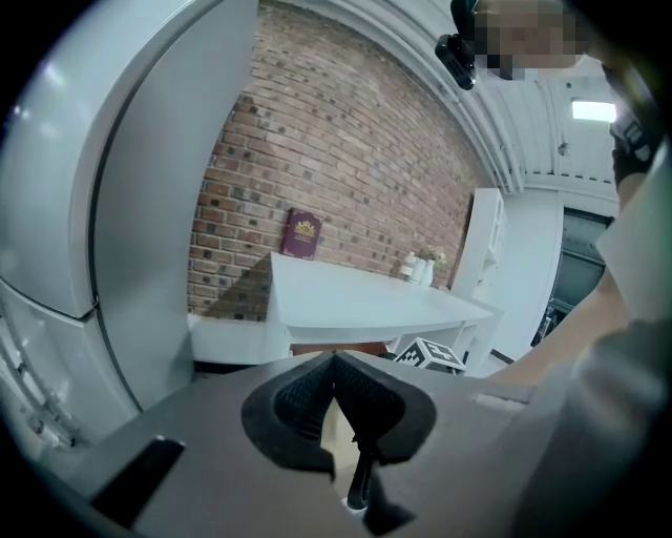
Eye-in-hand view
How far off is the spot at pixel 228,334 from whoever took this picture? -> ~27.8 inches
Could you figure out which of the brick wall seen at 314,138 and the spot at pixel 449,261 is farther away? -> the spot at pixel 449,261
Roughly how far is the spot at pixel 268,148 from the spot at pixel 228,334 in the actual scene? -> ~36.8 inches
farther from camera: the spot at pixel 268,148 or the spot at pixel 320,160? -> the spot at pixel 320,160
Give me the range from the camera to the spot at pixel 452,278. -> ~60.3 inches
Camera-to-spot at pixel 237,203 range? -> ~23.9 inches
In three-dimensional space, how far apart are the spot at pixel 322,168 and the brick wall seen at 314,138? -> ~6.5 inches
